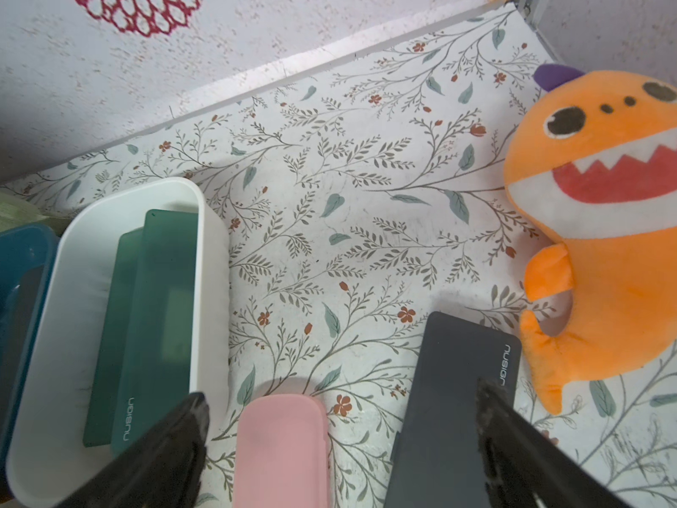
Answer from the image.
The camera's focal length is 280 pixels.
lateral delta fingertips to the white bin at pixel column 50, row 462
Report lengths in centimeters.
23.5 cm left.
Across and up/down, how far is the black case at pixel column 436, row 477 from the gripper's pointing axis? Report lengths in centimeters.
Go 6.5 cm right and 13.4 cm down.
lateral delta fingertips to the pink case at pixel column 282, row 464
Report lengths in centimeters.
5.0 cm left.
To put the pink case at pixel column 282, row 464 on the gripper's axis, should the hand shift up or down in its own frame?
Go down.
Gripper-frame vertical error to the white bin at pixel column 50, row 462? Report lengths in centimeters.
Go 15.7 cm down.
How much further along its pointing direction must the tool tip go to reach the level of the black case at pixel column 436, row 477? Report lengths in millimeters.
49 mm more.
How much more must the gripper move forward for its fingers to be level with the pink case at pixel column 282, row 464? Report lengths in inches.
About 2.8 in.
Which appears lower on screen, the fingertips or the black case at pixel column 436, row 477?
In the image, the black case at pixel column 436, row 477 appears lower than the fingertips.
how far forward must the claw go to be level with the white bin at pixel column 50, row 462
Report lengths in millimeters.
67 mm.
